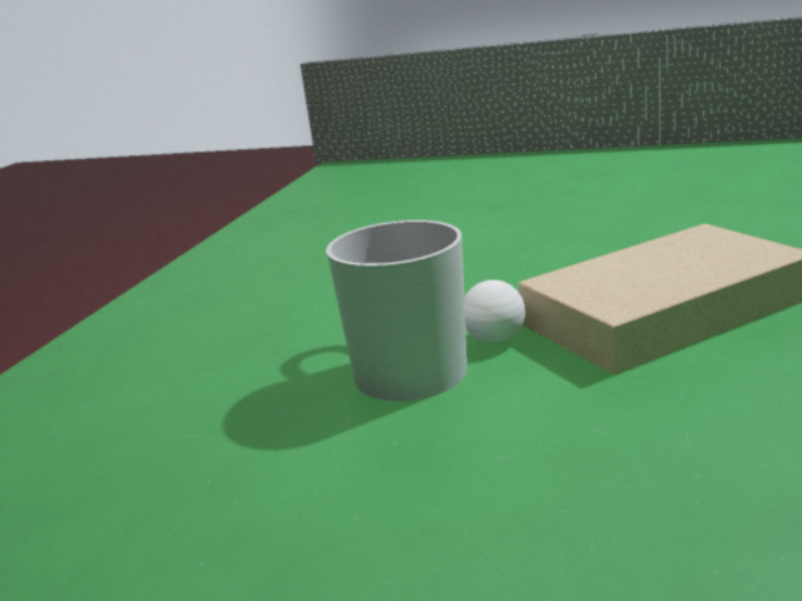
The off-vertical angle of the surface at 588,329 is 0 deg.
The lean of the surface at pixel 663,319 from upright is 0 deg.
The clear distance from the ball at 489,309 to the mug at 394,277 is 0.9 cm.
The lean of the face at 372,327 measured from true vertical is 3 deg.
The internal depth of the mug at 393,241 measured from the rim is 8.4 cm.
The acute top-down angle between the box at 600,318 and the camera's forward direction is 65 deg.
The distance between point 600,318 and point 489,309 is 7.3 cm.
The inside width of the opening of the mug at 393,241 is 7.8 cm.
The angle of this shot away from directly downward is 68 deg.
